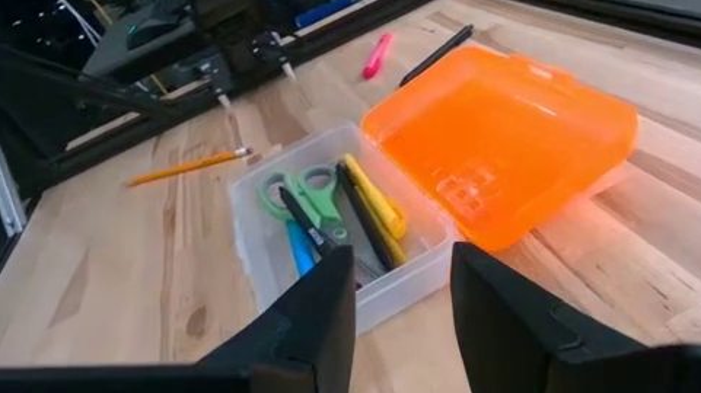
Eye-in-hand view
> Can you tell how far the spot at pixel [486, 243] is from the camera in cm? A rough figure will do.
About 29 cm
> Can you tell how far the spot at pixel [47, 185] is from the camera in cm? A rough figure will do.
About 72 cm
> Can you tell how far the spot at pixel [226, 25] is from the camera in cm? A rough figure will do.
About 67 cm
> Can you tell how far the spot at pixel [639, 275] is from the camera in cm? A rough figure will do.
About 26 cm
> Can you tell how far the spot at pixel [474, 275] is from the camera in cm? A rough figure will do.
About 8 cm
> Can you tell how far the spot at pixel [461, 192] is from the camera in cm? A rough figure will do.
About 36 cm
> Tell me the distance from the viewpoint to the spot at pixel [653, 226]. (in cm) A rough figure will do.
About 28 cm
